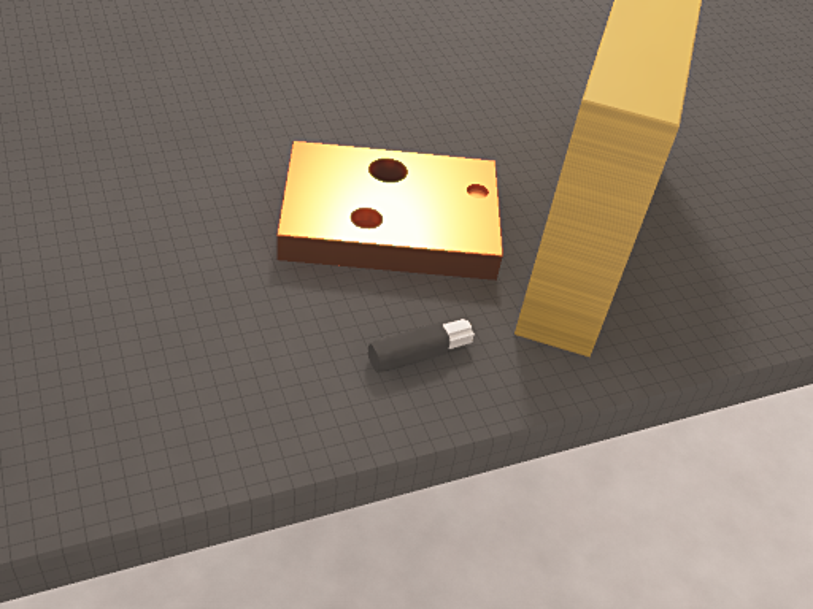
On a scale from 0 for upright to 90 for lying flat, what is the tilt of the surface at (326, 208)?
90 deg
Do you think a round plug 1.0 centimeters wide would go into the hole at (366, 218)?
Yes
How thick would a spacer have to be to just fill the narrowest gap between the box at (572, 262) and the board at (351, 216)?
1.9 centimeters
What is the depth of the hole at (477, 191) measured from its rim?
0.4 centimeters
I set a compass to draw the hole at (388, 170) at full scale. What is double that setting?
2.4 centimeters
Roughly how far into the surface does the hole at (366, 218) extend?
1.0 centimeters
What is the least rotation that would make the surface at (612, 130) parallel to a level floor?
90 deg
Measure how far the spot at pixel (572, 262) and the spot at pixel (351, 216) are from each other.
13.9 centimeters
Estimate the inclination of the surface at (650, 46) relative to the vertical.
90 deg
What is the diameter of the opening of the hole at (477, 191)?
1.4 centimeters
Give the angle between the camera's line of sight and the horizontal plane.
46 deg
